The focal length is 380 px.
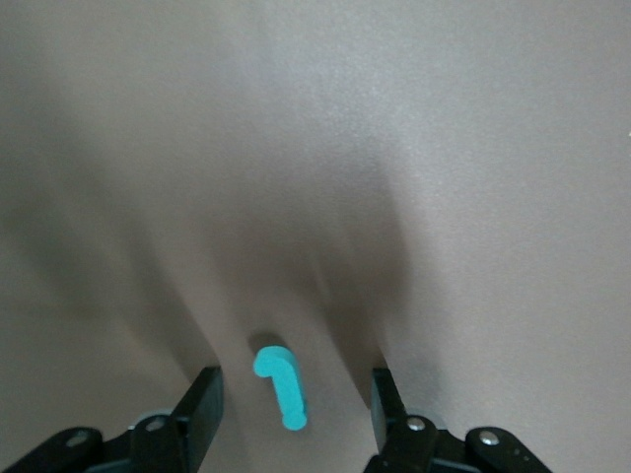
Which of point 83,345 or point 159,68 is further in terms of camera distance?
point 83,345

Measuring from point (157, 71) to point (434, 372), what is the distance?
0.497 feet

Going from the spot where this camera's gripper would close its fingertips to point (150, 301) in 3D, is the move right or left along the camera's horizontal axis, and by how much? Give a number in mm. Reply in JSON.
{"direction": "left", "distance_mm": 55}

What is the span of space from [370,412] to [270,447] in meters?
0.044

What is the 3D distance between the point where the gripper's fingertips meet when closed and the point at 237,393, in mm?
25

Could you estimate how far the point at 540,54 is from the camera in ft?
0.417

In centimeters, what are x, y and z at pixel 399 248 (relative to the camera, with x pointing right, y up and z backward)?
(3.0, -0.3, -14.1)

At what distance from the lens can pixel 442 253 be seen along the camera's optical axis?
141 mm

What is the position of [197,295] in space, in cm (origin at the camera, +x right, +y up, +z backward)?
(-4.7, -2.1, -14.7)

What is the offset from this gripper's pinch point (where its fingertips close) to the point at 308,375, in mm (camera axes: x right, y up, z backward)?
(6, 9, 13)

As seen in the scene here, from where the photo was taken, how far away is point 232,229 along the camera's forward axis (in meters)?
0.142

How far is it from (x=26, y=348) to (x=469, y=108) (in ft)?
0.636

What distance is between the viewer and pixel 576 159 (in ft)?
0.435

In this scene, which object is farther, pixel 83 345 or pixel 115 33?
pixel 83 345

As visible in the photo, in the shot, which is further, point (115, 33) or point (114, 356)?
point (114, 356)

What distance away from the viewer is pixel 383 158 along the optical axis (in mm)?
135

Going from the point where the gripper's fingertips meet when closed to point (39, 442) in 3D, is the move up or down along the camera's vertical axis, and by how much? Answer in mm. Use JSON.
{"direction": "down", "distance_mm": 24}

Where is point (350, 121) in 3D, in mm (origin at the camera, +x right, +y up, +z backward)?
(11, 42, -133)

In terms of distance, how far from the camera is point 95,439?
104 mm

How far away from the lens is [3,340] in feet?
0.503

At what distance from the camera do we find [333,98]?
132 millimetres

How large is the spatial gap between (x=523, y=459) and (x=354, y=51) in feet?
0.427

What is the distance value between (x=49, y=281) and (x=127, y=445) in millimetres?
76

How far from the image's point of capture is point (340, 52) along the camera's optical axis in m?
0.129
